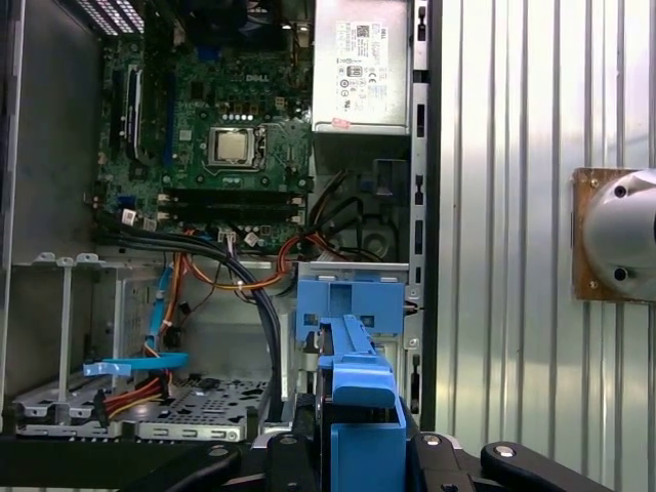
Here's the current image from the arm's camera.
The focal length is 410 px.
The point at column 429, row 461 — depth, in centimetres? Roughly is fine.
10 centimetres

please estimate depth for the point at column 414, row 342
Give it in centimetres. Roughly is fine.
31 centimetres

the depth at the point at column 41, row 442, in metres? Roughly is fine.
0.30 metres

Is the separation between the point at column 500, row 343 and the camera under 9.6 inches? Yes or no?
no

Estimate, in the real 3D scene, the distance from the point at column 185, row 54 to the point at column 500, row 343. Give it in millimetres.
504 millimetres

